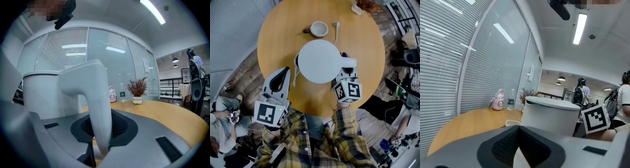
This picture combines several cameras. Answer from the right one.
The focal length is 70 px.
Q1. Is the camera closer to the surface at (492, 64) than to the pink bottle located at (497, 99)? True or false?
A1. False.

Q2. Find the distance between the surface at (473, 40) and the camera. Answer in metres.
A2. 0.514 m.

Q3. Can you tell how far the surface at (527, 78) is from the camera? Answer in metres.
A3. 1.907 m.

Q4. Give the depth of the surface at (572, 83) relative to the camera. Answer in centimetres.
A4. 435.5 cm.

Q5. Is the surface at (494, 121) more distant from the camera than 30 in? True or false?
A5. False.

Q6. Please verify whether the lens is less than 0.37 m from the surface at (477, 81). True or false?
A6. False.

